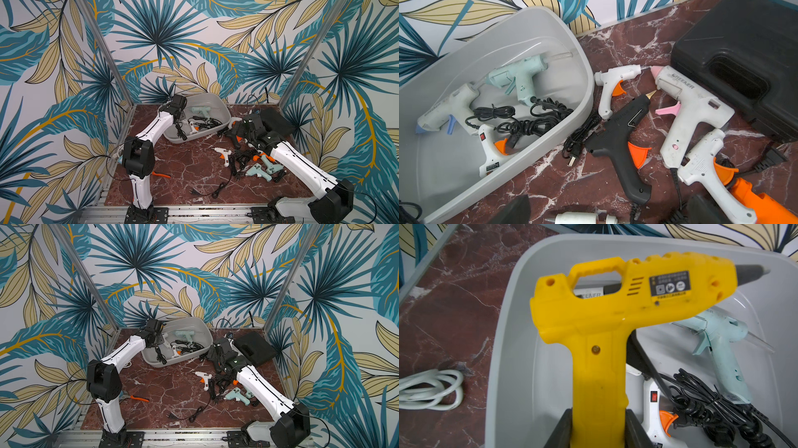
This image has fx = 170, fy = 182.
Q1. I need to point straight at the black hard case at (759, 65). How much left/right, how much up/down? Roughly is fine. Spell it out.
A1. twenty-four centimetres to the right, three centimetres up

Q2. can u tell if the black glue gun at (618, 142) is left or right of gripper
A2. right

